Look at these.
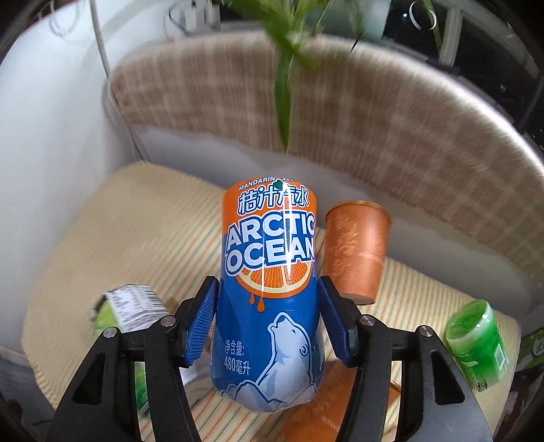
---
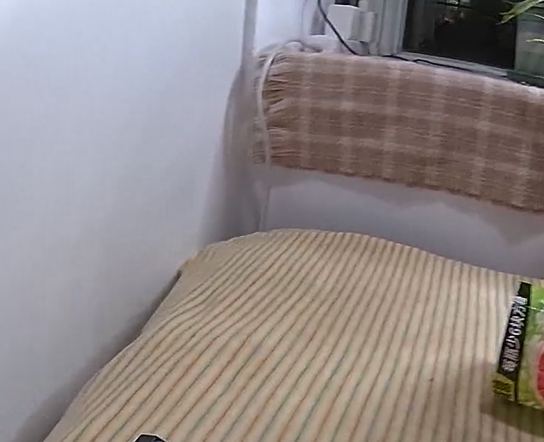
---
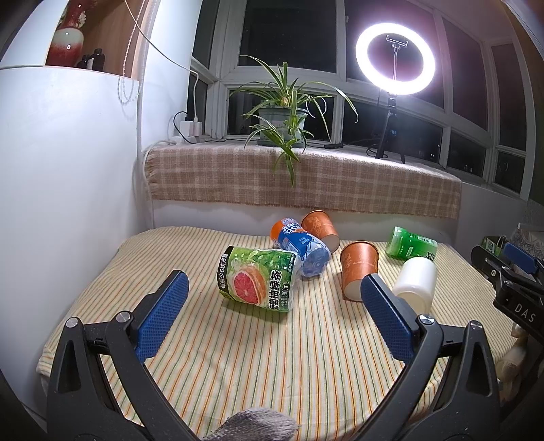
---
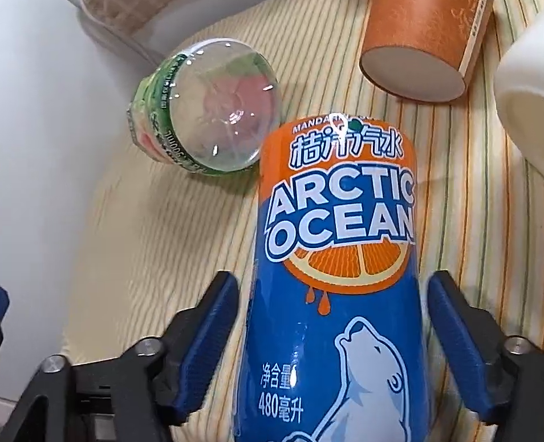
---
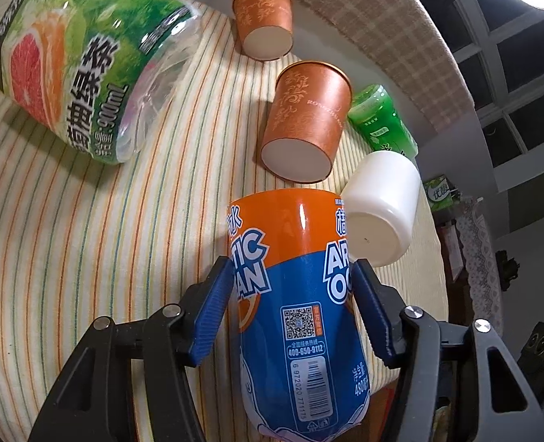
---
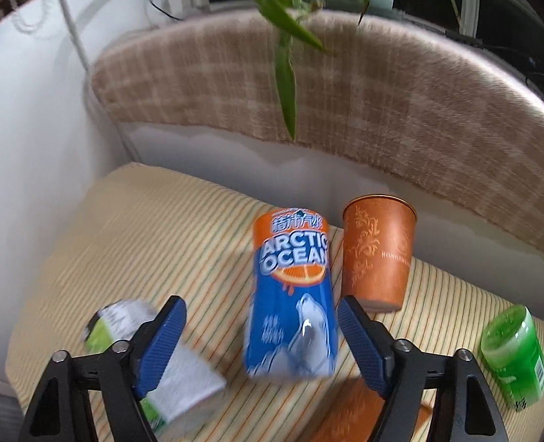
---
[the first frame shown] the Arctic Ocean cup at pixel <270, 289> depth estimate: 9 cm.
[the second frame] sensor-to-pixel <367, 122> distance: 49 cm.
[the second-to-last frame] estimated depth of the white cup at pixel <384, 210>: 16 cm.
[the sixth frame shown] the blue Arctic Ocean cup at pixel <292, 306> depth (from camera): 14 cm.
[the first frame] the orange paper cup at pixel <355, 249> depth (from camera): 16 cm.
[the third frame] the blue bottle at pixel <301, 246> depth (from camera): 34 cm.
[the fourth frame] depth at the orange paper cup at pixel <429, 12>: 12 cm.
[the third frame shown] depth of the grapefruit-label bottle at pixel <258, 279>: 24 cm.
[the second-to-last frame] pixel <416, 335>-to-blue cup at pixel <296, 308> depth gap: 3 cm.
